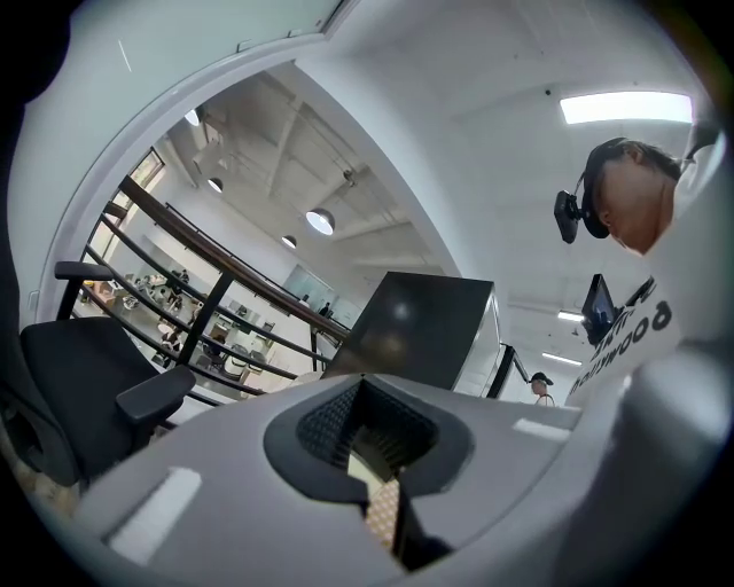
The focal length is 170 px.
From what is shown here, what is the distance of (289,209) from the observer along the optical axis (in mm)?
4813

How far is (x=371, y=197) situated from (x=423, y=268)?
2.280 meters

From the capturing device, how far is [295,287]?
589.4 centimetres

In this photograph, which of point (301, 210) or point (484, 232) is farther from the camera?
point (301, 210)

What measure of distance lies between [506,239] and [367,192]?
9.048 feet

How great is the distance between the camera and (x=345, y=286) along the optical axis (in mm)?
6257

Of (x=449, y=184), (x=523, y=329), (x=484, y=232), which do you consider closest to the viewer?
(x=449, y=184)

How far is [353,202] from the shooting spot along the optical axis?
11.878ft

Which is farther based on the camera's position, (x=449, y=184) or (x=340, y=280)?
(x=340, y=280)

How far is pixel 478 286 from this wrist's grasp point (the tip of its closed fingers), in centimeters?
34.7

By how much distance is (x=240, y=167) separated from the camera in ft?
11.508

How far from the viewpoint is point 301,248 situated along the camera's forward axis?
5.472 m

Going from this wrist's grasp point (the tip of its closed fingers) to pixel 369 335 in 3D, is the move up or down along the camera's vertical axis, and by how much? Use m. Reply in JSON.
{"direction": "down", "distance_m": 0.069}

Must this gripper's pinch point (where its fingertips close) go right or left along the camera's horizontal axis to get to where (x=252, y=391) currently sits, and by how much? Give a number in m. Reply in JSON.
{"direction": "left", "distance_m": 0.651}

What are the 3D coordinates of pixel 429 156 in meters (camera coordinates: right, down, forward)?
(0.606, -1.288, 1.341)

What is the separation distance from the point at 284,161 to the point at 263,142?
2.153 feet

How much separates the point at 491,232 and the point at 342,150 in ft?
9.019

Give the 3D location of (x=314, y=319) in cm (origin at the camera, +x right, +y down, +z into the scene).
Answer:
(-26.6, 14.4, 87.9)

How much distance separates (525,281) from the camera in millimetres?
2939

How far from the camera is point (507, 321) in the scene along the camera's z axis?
400.1 cm

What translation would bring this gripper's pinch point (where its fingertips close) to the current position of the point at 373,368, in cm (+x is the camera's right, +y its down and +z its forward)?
(1.1, 13.5, 29.3)

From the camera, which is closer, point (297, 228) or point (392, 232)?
point (392, 232)

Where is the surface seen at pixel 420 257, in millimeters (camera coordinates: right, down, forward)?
(1395, -882, 4256)

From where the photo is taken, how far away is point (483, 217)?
2110 mm

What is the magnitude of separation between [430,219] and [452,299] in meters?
1.257

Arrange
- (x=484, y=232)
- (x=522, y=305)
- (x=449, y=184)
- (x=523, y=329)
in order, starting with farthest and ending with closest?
(x=523, y=329)
(x=522, y=305)
(x=484, y=232)
(x=449, y=184)

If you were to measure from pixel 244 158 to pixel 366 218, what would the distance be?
363.3 cm
